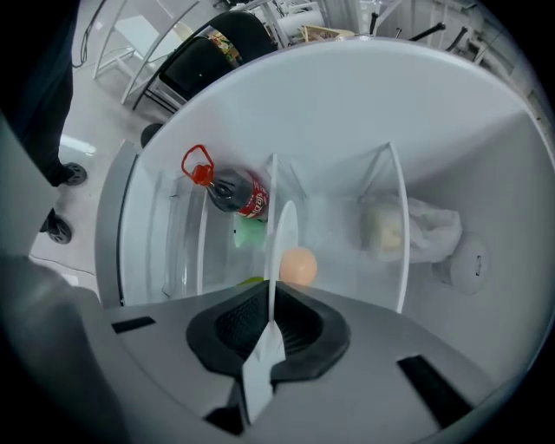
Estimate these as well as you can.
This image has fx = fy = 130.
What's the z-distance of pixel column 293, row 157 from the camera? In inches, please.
Approx. 9.1 in.
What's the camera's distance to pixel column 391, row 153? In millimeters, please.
Approx. 159 mm.
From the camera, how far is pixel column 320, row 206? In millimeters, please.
Approx. 454 mm.
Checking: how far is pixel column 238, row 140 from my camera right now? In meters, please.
Approx. 0.188 m.
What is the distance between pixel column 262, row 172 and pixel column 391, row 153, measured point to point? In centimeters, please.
Approx. 25.0 cm.
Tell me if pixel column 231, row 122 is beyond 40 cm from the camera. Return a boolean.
False
